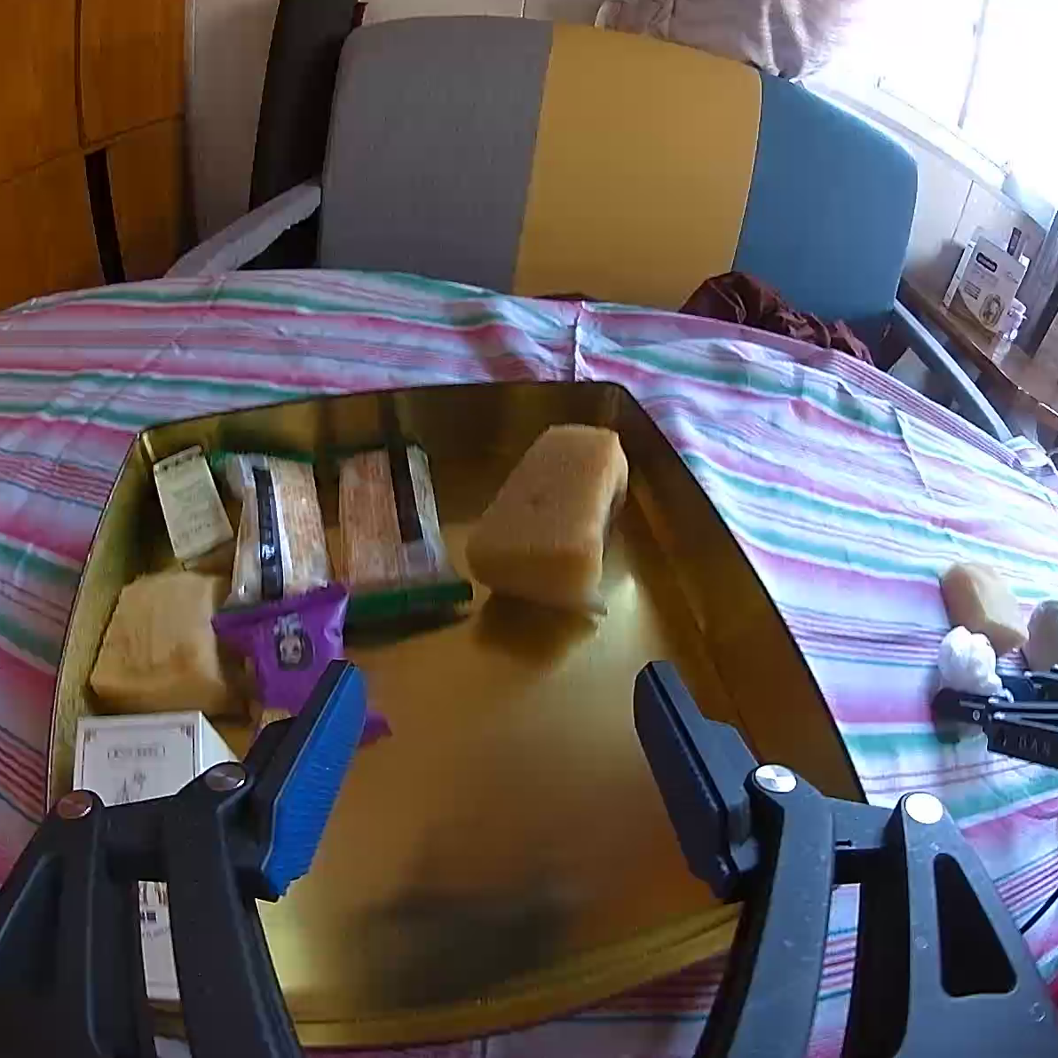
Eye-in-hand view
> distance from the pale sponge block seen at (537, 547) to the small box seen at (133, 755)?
Around 165 millimeters.
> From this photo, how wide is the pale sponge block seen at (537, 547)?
Around 48 millimeters.
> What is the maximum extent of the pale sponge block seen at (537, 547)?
Around 81 millimeters.
